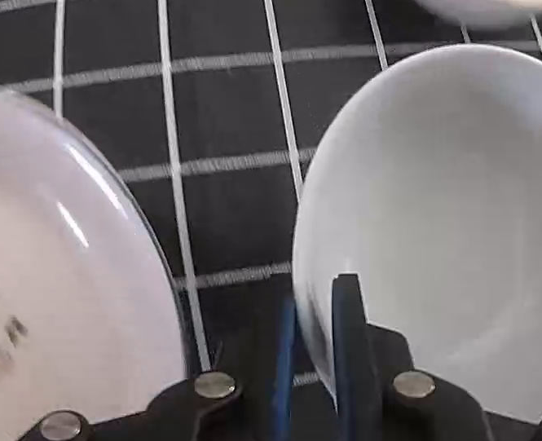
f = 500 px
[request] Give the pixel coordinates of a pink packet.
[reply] The camera can't see the pink packet from here.
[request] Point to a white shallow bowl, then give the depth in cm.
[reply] (x=467, y=227), 15.4 centimetres
